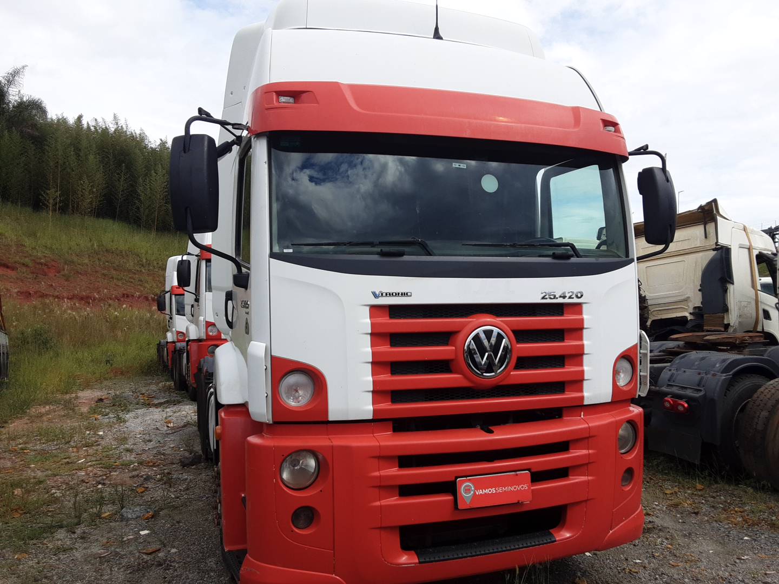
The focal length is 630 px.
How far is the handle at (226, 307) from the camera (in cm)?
410.0
